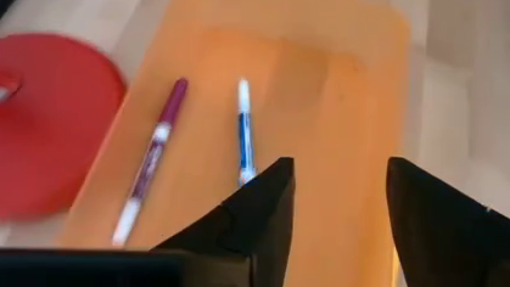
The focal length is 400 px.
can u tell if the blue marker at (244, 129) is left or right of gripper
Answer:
left
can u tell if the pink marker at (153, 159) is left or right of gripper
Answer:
left
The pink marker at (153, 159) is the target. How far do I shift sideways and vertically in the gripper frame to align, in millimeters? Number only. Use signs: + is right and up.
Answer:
-121, -80
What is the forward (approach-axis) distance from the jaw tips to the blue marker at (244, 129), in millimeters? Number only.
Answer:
197
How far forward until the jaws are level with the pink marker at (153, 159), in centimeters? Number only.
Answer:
16.5
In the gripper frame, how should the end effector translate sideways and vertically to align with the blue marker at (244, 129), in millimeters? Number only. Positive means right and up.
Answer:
-58, -69
